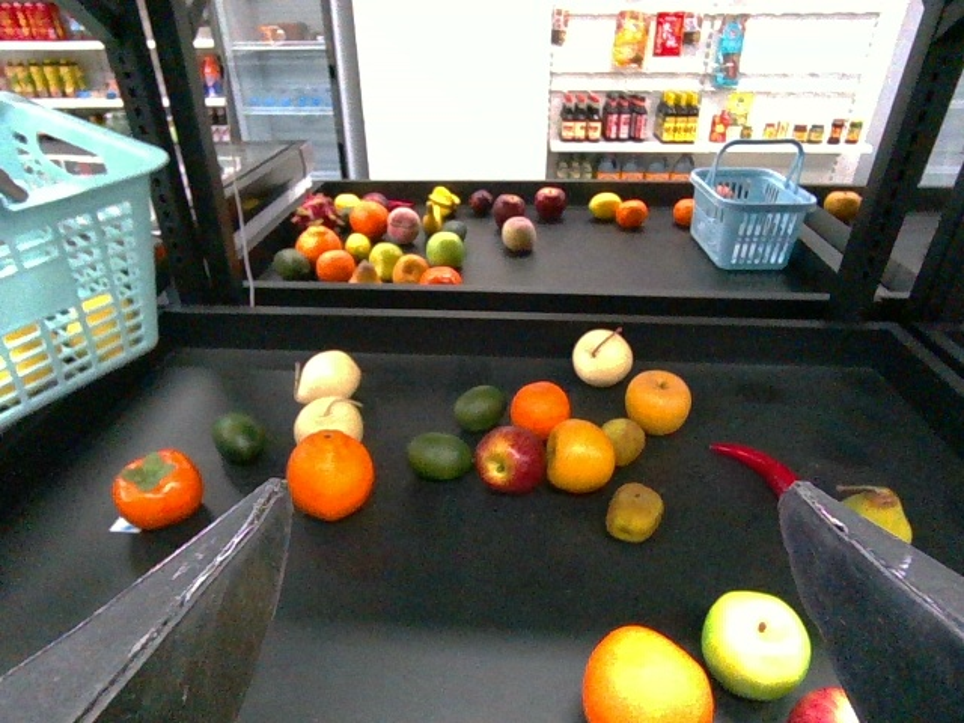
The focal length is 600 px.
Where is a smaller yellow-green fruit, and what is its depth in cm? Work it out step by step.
Position in the image: (621, 439)
Edge pixels: (618, 418), (635, 460)
Size in the image = √((635 − 618)² + (460 − 418)²) = 45 px
Real size ≈ 5.6 cm
Depth = focal length × real size ÷ size in the image = 600 × 5.6 ÷ 45 = 74.7 cm
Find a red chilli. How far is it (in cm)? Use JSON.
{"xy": [746, 461], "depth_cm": 75.0}
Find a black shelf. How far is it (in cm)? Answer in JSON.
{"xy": [452, 649], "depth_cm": 54.4}
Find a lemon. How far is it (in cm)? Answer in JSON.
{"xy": [633, 511], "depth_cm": 63.5}
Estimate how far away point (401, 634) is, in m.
0.558
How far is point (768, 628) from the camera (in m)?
0.495
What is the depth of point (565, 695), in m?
0.506
